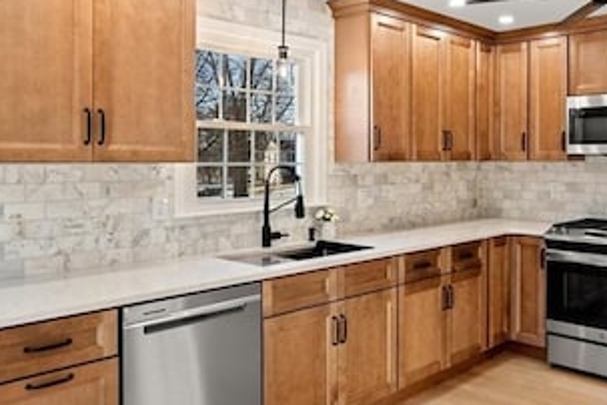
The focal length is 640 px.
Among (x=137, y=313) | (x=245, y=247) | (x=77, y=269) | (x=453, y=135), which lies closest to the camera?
(x=137, y=313)

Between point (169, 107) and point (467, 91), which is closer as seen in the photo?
point (169, 107)

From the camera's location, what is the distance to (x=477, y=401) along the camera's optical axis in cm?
382

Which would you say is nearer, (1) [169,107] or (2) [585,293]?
(1) [169,107]

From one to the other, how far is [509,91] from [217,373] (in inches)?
130

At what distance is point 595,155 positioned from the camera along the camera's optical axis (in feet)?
14.3

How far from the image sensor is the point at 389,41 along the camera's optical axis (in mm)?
4103

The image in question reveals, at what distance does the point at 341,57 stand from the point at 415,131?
73cm

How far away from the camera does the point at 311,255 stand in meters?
3.80

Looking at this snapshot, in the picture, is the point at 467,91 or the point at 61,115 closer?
the point at 61,115

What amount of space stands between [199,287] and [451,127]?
2.59 m

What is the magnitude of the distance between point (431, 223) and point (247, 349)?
2434 mm

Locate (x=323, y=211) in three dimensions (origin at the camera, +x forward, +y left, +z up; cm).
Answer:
(397, -14, -5)

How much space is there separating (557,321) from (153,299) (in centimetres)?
286

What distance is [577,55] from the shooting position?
14.4 feet

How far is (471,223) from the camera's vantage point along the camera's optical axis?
5044 mm

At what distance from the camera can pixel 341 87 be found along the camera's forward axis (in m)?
4.15

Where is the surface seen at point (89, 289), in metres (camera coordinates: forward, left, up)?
(2.68, 0.84, -0.34)

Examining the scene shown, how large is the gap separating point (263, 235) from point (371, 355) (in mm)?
910

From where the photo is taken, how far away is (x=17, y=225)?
9.54 ft

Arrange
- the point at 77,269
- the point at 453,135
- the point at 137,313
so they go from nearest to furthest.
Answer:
the point at 137,313 → the point at 77,269 → the point at 453,135

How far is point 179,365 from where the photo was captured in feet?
8.92

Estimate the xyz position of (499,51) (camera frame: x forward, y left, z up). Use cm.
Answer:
(493, -159, 122)
